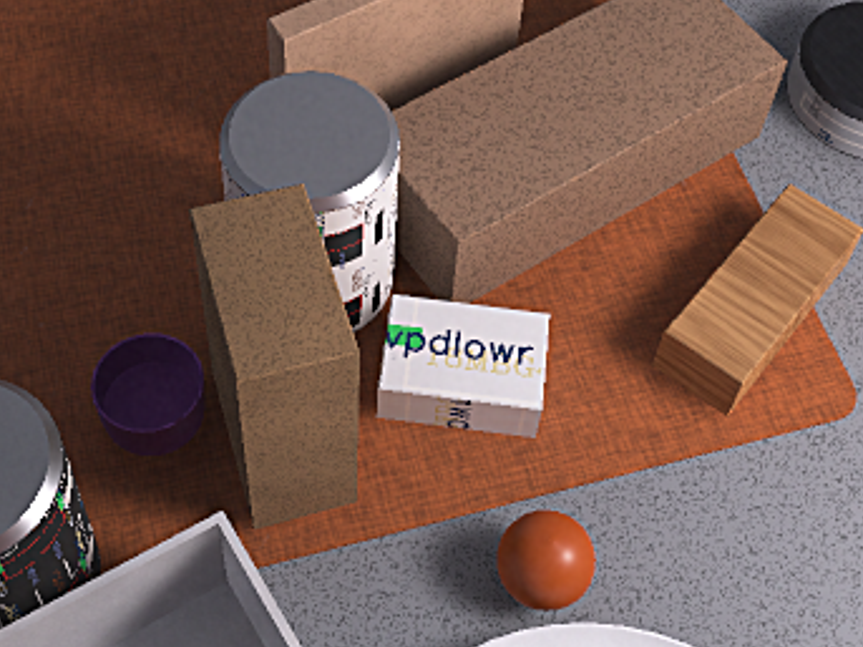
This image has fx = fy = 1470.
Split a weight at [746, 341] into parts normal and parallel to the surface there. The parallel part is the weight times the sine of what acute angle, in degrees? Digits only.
0

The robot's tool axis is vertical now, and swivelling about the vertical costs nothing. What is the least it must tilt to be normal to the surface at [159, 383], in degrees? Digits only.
0

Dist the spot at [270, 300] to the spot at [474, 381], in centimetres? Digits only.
13.2

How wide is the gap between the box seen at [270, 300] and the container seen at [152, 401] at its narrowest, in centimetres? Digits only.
0.5

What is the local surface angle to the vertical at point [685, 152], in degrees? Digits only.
0

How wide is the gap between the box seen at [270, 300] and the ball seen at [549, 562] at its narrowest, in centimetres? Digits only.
6.3

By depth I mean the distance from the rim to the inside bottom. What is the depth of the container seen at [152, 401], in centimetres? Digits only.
2.1

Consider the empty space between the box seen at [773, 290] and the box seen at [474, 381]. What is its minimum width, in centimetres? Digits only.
5.0

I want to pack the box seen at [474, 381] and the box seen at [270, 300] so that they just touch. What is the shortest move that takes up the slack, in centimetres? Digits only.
2.0

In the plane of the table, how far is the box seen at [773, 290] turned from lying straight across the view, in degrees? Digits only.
51

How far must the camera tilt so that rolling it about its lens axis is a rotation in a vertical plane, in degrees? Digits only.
59

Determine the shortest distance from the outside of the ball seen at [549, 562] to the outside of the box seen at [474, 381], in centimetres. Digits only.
4.4

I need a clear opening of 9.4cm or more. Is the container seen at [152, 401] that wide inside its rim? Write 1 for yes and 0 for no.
0

